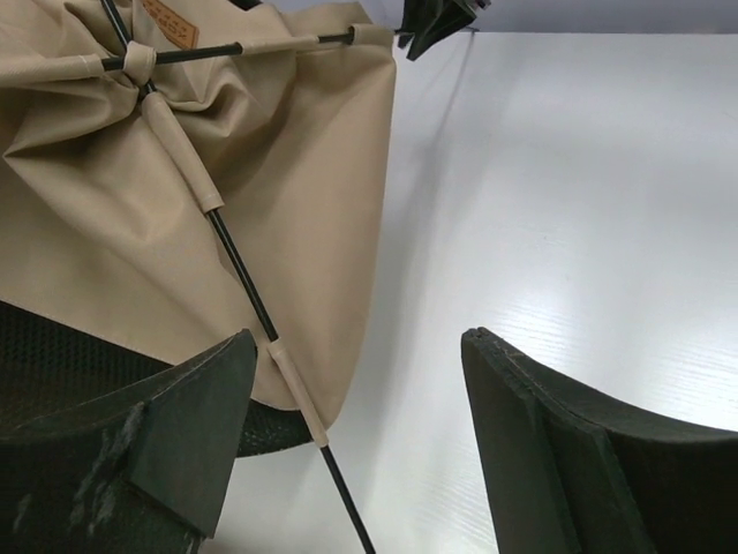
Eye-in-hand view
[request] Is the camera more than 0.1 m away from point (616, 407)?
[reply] no
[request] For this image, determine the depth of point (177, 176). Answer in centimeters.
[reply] 26.4 cm
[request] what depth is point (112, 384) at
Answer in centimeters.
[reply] 30.3 cm
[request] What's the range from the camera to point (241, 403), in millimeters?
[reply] 148 mm
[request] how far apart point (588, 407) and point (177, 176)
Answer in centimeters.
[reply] 25.4 cm
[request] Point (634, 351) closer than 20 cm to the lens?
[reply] no
